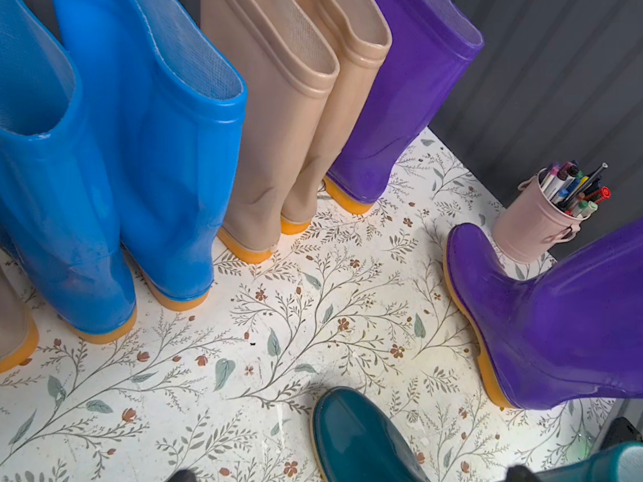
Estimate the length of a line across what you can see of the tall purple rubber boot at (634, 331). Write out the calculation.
Physical size ≈ 15.6 cm
Edge pixels: (629, 224), (638, 397)
Size in the image = √((638 - 629)² + (397 - 224)²) = 173 px
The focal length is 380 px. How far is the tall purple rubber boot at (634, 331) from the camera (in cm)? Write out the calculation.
Depth = focal length × physical size / size in the image = 380 × 15.6 / 173 = 34.3 cm
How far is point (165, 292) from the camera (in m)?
0.38
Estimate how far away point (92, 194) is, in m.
0.22
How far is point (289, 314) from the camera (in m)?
0.45
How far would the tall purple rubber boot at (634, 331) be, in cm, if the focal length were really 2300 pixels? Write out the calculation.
Depth = focal length × physical size / size in the image = 2300 × 15.6 / 173 = 207.4 cm
